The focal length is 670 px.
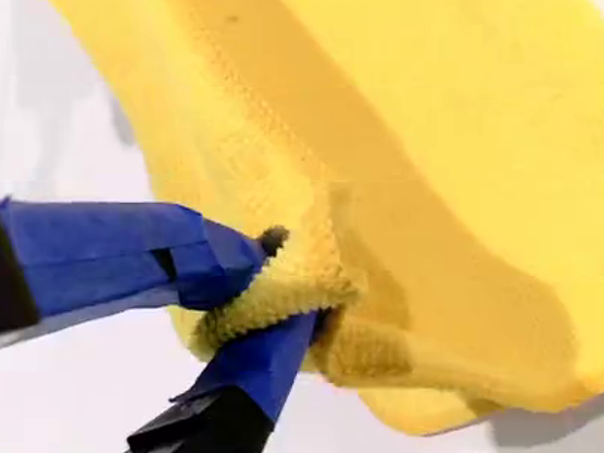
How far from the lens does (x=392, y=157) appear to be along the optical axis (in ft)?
0.69

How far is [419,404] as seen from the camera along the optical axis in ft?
0.67

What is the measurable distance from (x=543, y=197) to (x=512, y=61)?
41mm

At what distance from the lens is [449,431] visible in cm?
20.4

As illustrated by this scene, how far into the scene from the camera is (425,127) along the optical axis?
205 mm

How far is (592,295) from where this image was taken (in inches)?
6.66

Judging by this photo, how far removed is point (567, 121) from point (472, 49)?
1.47 inches

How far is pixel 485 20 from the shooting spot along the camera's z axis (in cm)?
19.7

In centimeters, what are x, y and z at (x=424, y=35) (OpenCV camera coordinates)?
(3.8, -6.0, 20.8)

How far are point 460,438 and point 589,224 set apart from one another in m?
0.08

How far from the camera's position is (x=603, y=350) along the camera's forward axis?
0.16 m

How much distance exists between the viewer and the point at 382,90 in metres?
0.21

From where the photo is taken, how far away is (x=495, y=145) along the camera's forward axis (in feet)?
0.63

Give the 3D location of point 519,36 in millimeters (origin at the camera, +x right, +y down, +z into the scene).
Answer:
(63, -55, 191)

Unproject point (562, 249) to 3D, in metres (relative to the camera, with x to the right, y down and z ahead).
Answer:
(0.070, 0.006, 0.176)
